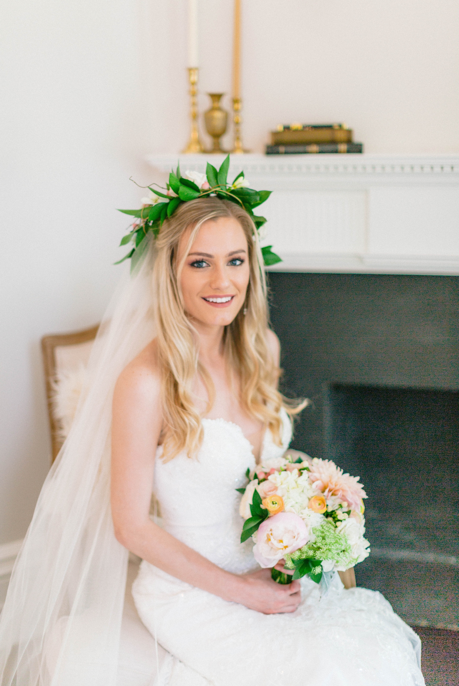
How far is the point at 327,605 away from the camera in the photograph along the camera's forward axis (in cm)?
146

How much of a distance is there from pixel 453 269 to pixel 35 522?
1.68 m

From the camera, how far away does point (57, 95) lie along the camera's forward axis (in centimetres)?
209

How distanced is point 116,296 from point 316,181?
94cm

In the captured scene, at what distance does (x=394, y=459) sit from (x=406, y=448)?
6cm

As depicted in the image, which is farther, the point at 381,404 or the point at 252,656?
the point at 381,404

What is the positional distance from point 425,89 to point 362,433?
4.49 feet

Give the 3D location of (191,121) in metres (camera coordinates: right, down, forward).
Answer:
(-0.17, -0.97, 2.37)

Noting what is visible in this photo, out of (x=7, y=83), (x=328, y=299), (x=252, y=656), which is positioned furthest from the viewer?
(x=328, y=299)

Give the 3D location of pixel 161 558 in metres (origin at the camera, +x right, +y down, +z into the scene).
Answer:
(-0.18, 0.58, 1.46)

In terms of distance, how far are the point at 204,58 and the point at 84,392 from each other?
4.96ft

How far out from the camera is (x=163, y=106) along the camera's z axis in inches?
93.9

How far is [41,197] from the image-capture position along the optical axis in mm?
2107

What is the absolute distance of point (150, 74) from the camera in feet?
7.72

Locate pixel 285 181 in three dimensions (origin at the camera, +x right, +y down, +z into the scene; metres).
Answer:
(0.22, -0.64, 2.15)

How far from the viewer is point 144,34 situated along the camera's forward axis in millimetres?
2305

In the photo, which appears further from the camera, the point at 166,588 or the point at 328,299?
the point at 328,299

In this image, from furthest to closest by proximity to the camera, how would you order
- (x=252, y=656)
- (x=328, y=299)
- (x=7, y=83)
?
(x=328, y=299)
(x=7, y=83)
(x=252, y=656)

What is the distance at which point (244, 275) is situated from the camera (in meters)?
1.57

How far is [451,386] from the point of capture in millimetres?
2152

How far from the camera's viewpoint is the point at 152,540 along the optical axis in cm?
146

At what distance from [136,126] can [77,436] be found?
1446 millimetres

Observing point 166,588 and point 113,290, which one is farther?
point 113,290
